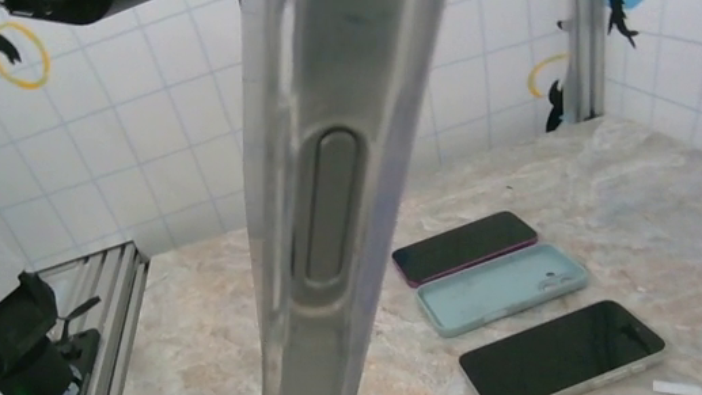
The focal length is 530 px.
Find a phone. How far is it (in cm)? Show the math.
Pixel: (547, 363)
Edges: (476, 391), (646, 326)
Span in pixels = sqrt((646 - 476)**2 + (391 - 326)**2) = 182 px
Real span ~ 14.5 cm
Depth = focal length * real span / span in pixels = 530 * 14.5 / 182 = 42.2 cm
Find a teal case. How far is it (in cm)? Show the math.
Pixel: (478, 295)
Edges: (426, 315), (574, 261)
Span in pixels = sqrt((574 - 426)**2 + (315 - 261)**2) = 158 px
Real span ~ 15.4 cm
Depth = focal length * real span / span in pixels = 530 * 15.4 / 158 = 51.7 cm
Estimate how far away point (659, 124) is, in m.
0.699
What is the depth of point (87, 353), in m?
0.589
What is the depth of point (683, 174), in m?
0.595
